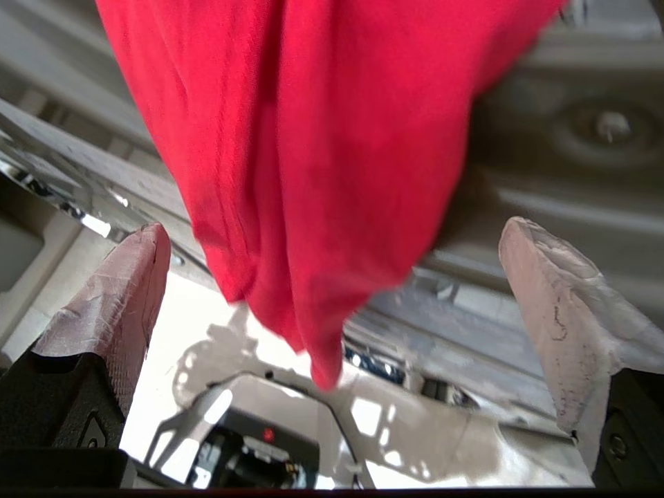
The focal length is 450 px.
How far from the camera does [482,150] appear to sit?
0.460 ft

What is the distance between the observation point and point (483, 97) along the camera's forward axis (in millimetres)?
124

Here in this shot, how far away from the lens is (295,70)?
0.343 feet

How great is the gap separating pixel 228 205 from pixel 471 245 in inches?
3.59

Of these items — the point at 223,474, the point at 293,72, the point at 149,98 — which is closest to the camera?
the point at 293,72

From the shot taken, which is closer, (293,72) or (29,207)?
(293,72)

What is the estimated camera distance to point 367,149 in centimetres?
12.7

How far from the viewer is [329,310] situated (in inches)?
7.14

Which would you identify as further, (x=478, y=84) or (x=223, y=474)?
(x=223, y=474)

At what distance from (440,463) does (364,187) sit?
1306 millimetres

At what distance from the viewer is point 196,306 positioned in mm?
1470

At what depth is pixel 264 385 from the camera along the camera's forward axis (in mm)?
1380

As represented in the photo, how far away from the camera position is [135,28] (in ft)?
0.432

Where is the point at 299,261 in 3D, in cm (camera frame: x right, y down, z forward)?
(-1.1, 0.4, 15.2)

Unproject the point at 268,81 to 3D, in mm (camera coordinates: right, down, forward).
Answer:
(-16, -42, 112)

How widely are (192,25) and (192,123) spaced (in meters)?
0.027

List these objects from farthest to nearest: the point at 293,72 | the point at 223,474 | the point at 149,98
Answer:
1. the point at 223,474
2. the point at 149,98
3. the point at 293,72

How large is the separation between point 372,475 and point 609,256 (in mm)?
1297

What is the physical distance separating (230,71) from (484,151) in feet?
0.258

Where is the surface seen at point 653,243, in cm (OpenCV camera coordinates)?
(9.3, -0.2, 13.7)

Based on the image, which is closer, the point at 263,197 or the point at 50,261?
the point at 263,197

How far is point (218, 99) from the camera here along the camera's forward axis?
0.370 feet
